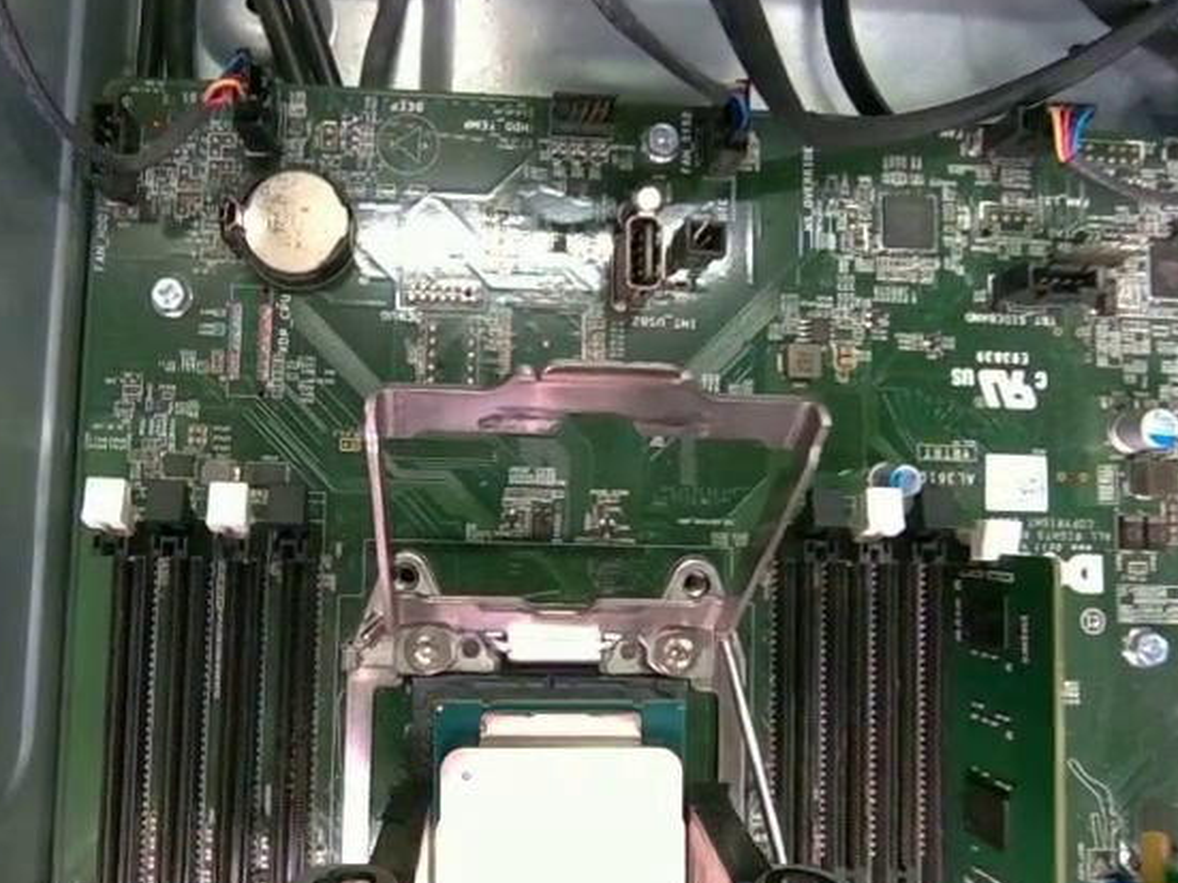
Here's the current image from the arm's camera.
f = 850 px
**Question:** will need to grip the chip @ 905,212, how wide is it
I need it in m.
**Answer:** 0.012 m or so.

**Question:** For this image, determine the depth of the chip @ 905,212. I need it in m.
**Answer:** Close to 0.173 m.

